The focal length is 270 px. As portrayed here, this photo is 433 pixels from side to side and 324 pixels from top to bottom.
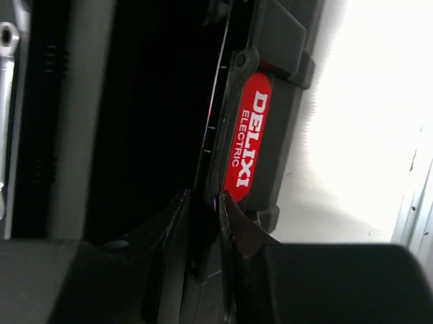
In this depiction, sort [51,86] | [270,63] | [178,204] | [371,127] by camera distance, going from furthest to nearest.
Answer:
1. [371,127]
2. [51,86]
3. [270,63]
4. [178,204]

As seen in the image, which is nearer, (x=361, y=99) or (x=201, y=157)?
(x=201, y=157)

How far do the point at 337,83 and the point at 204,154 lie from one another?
9.18 inches

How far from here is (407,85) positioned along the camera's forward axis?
27.5 cm

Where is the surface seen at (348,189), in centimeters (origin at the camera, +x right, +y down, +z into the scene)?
(15.1, 2.7, 30.3)

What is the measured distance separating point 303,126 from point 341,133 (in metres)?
0.044

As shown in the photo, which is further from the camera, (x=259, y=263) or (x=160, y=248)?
(x=160, y=248)

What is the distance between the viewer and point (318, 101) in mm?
306

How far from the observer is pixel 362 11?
28.2cm

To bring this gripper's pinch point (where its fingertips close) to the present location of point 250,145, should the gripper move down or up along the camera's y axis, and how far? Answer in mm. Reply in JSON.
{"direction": "up", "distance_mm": 29}

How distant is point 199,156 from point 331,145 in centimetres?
22.2

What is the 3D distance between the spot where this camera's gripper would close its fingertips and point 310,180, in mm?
205

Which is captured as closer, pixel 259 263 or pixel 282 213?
pixel 259 263

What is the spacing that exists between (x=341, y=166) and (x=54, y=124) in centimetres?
31.2

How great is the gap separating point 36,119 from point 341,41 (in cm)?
33.0

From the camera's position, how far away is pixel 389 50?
0.910ft

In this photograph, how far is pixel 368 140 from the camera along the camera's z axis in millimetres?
291

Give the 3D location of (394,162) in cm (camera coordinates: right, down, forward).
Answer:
(19.3, -0.3, 28.5)

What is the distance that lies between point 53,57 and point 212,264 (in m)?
0.243

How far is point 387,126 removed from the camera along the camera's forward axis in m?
0.284

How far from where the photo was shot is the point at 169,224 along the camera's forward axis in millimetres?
94

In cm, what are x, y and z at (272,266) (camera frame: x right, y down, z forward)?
(0.7, 1.2, 3.2)

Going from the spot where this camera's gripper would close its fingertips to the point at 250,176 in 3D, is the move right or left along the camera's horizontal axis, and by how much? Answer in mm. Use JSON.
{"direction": "right", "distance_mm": 28}

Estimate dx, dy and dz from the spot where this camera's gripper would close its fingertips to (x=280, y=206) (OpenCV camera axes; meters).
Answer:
(0.086, 0.034, 0.183)

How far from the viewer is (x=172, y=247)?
7.9cm

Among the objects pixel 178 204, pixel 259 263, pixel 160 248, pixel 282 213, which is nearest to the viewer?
pixel 259 263

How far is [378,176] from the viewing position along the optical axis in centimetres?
29.1
